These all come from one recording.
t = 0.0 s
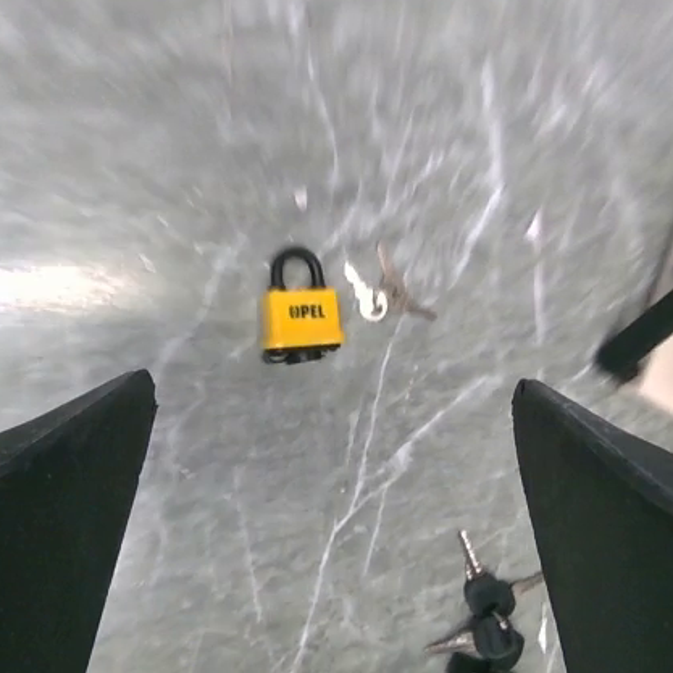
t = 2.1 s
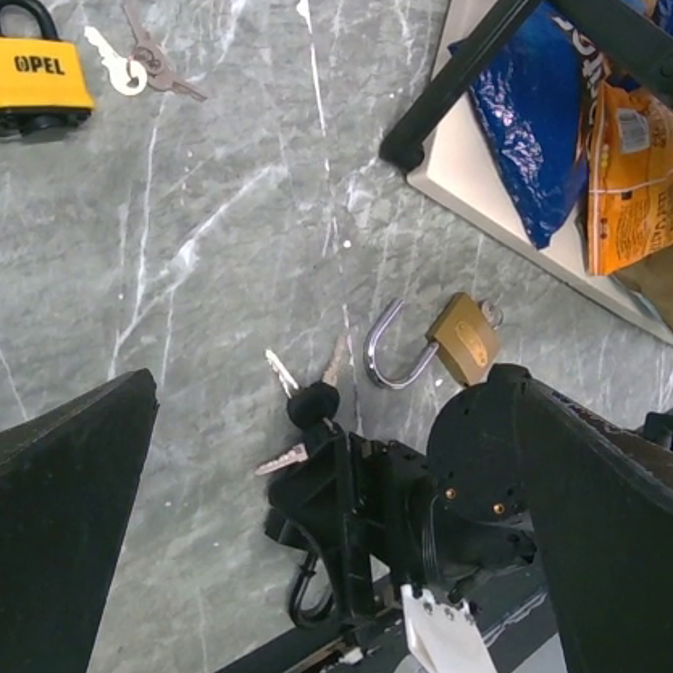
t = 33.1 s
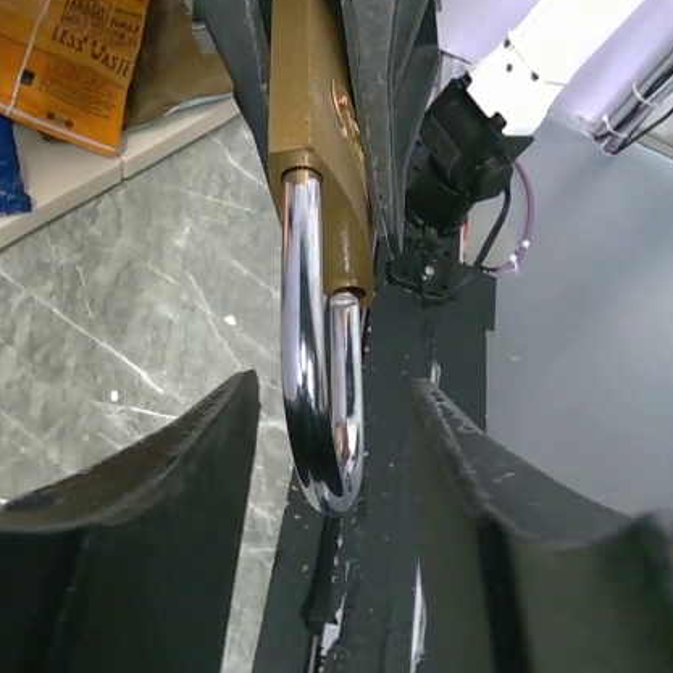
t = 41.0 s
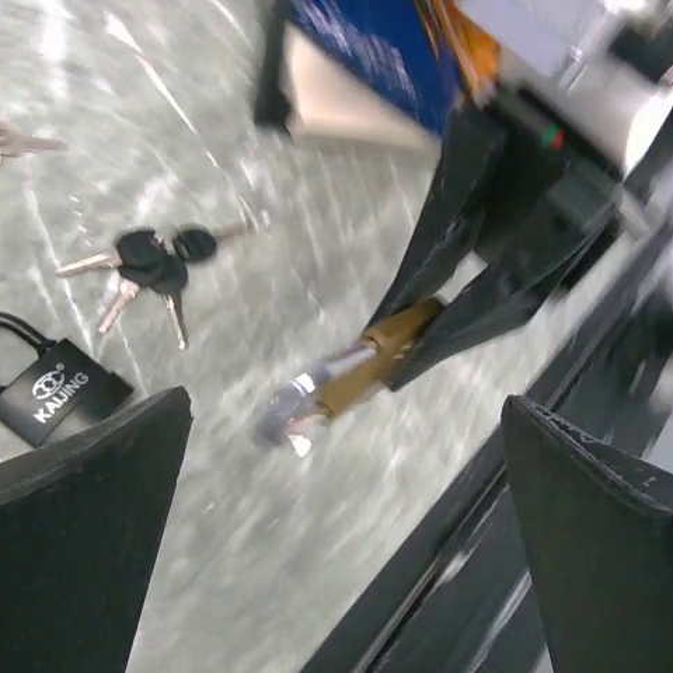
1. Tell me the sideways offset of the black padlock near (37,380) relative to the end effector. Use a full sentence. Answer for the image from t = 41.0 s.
With respect to the gripper tips, the lateral displacement of the black padlock near (37,380) is 0.165 m to the left.
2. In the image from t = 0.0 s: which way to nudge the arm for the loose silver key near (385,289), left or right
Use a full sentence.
To line up with the loose silver key near (385,289), the gripper must shift right.
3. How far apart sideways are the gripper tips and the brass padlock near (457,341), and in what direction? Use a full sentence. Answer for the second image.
Centering the tool tip on the brass padlock near (457,341) calls for a sideways translation of 0.083 m to the right.
